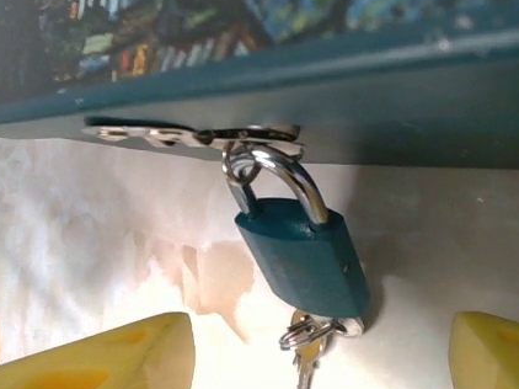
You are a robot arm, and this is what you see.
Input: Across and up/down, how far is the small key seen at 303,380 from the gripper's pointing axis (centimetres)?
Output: Left 0.5 cm, down 3.5 cm.
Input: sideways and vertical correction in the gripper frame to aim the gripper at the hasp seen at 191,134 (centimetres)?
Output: Left 2.2 cm, up 4.0 cm.
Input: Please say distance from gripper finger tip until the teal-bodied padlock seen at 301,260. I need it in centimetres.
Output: 1.5 cm.
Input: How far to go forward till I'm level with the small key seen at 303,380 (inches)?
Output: 0.7 in.
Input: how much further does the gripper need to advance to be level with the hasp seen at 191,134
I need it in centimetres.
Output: 0.6 cm.
